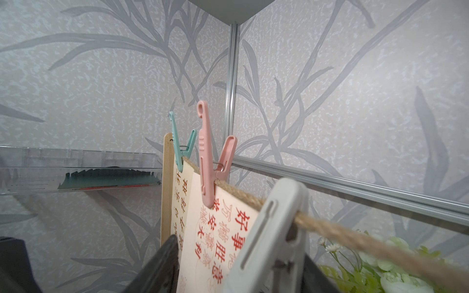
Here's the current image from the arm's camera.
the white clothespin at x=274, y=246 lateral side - Right
